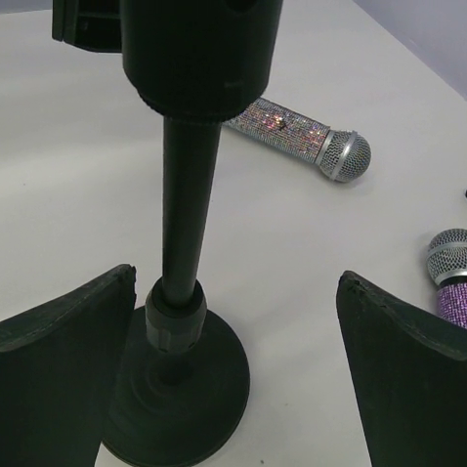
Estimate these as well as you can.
Operator: Which side of the silver glitter microphone at (342, 154), right or left from the camera's view, is nearer to the black pole at (182, 188) for a hand to reach in?
Robot: left
Operator: Nudge the black pole at (182, 188) a little rightward in the picture: are the silver glitter microphone at (342, 154) and the black pole at (182, 188) then closer together or further apart?
Robot: closer together
